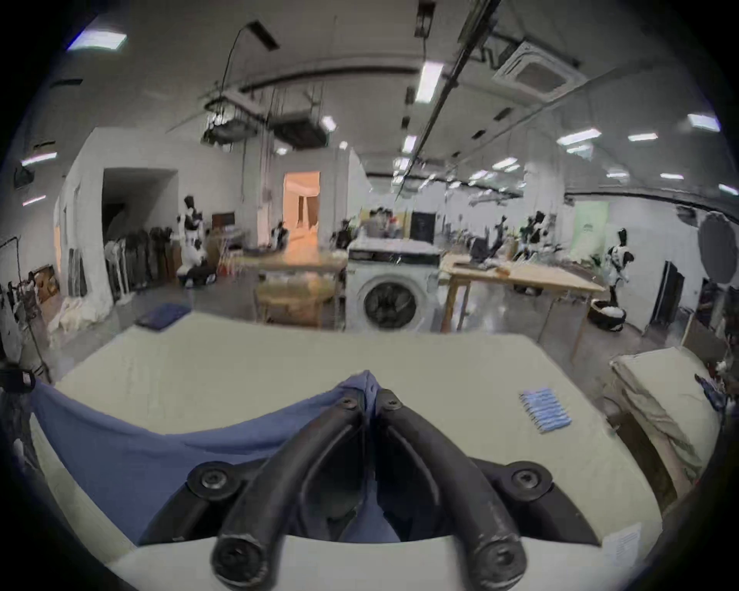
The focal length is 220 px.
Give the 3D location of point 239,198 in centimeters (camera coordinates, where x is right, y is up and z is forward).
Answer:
(-351.0, 264.0, 487.1)

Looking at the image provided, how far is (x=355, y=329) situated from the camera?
148.6 centimetres

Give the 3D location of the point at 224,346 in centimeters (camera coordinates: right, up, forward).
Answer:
(-66.1, -22.8, 84.2)

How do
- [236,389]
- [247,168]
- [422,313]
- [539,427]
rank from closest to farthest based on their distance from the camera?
[539,427] < [236,389] < [422,313] < [247,168]

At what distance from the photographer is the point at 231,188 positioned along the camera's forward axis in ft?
15.768

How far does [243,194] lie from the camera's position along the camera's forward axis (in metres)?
4.848

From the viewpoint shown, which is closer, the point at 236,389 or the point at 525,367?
the point at 236,389

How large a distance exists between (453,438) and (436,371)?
1.037ft

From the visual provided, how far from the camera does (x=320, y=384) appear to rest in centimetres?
68.8

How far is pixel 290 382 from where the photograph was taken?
0.679 meters

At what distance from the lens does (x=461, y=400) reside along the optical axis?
61.4cm

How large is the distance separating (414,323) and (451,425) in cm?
95.6

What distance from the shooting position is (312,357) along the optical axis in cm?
84.1

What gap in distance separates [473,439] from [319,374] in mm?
544

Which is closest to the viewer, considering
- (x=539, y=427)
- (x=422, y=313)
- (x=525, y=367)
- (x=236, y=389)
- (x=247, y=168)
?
(x=539, y=427)

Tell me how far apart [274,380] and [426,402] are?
1.681ft

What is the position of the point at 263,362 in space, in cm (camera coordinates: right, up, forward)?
(-41.5, -26.2, 77.2)

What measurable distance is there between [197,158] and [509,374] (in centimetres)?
635.3

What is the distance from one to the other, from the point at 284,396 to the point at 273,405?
54 millimetres

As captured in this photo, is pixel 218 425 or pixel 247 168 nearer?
pixel 218 425

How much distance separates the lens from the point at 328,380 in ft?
2.330

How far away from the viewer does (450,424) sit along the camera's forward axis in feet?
1.707

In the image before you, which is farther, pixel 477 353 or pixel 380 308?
pixel 380 308
